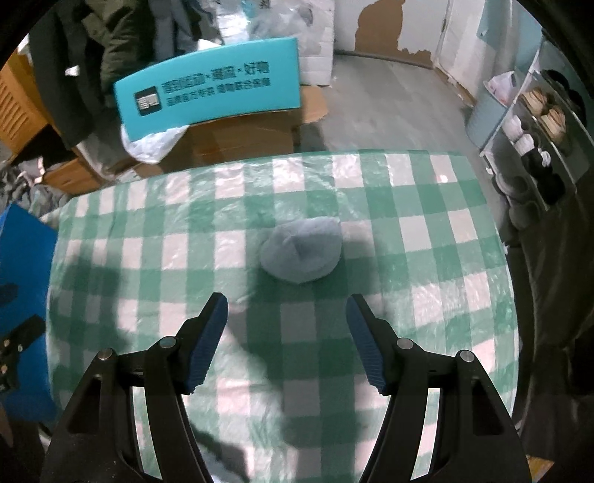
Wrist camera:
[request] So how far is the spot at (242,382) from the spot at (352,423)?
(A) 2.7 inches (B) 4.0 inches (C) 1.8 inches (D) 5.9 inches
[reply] B
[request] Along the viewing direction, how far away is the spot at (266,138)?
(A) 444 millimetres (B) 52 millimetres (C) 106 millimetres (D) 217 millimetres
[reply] A
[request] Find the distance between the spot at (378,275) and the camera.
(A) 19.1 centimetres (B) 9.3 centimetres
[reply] A
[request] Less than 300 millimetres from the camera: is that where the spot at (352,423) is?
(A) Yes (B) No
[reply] A
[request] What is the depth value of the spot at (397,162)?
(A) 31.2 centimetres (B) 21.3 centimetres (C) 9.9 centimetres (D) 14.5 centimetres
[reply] B
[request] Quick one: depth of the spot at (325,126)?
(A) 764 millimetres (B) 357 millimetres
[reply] A
